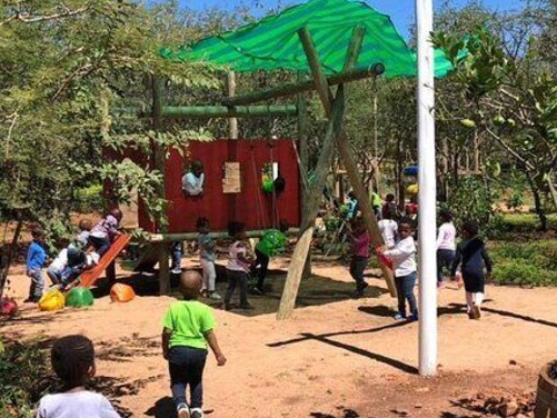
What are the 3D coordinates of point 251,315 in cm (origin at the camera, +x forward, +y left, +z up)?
(983, 38, -149)

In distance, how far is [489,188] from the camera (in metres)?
18.8

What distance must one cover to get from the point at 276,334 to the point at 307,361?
4.63 ft

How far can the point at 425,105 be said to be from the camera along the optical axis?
593cm

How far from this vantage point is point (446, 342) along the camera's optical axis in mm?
7826

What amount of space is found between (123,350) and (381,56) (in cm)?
606

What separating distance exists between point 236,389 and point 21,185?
268cm

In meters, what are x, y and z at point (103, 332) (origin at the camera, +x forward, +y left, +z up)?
(8.71, 2.20, -1.56)

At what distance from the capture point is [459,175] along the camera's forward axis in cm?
2514

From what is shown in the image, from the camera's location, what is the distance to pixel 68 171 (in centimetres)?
510

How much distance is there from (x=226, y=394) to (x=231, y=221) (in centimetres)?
625

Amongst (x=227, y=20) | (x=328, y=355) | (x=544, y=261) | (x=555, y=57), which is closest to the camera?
(x=328, y=355)

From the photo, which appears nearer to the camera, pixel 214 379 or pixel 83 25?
pixel 83 25

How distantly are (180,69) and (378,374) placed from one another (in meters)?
3.29

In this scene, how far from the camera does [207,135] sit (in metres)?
6.04

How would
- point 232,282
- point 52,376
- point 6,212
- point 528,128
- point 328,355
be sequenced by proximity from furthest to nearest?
1. point 232,282
2. point 328,355
3. point 52,376
4. point 6,212
5. point 528,128

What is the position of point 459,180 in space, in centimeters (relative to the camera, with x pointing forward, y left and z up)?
(1979, -496, 76)

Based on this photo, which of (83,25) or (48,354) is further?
(48,354)

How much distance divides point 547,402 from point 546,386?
0.29 feet

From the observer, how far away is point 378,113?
24.5 metres

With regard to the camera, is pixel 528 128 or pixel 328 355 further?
pixel 328 355

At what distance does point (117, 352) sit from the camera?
767cm

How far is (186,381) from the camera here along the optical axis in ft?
17.5
